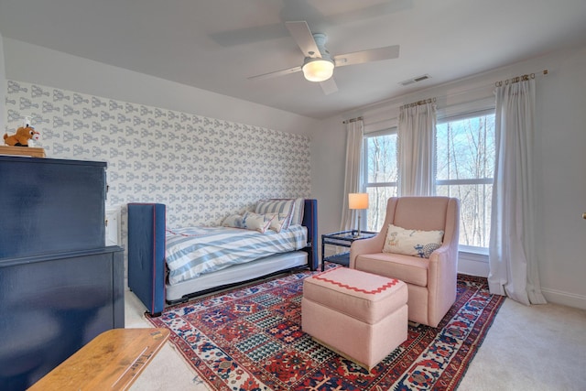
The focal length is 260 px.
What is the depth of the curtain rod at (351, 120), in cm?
435.2
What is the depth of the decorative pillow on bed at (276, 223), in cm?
341.4
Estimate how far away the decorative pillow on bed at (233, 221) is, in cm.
360.4
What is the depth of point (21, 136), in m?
1.29
